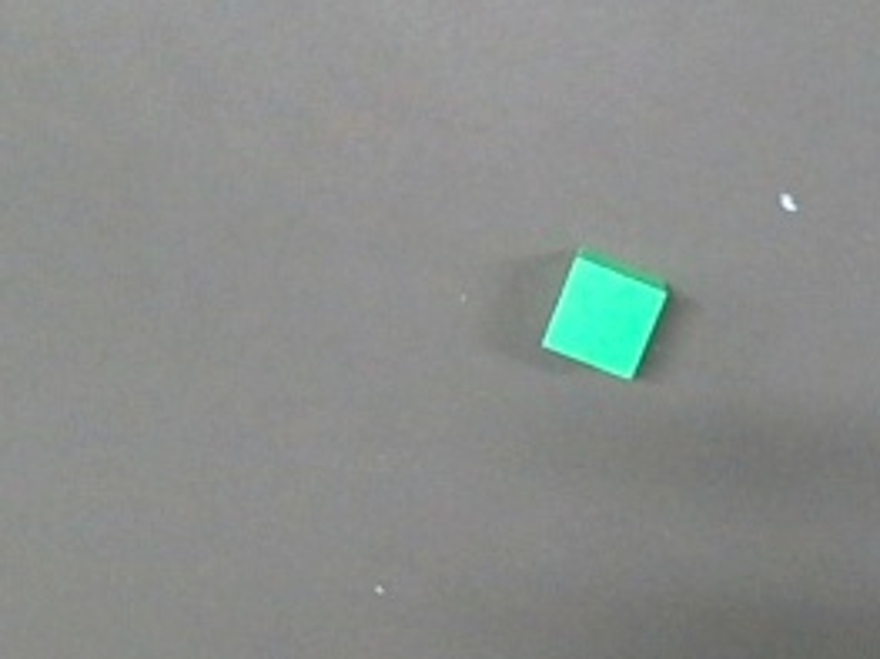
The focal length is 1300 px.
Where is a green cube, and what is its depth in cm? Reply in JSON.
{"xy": [607, 306], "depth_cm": 48.3}
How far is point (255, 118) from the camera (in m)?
0.487
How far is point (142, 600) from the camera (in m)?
0.532
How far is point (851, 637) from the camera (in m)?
0.529
